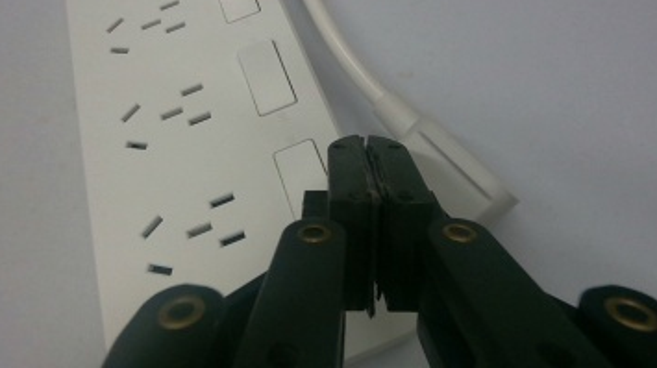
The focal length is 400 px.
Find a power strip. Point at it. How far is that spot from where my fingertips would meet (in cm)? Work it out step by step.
Where the fingertips would meet: at (360, 169), depth ≈ 11.2 cm
Power strip: at (208, 126), depth ≈ 13.6 cm
Ahead = object depth − fingertip depth = 13.6 − 11.2 = 2.4 cm
Right of the fingertips ≈ -5.0 cm
Down from the fingertips ≈ -1.3 cm
Straight-line distance = √(ahead² + right² + down²) = √(2.4² + (-5.0)² + (-1.3)²) = 5.7 cm
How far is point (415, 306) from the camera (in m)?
0.08
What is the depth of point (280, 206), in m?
0.12
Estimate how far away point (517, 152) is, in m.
0.14
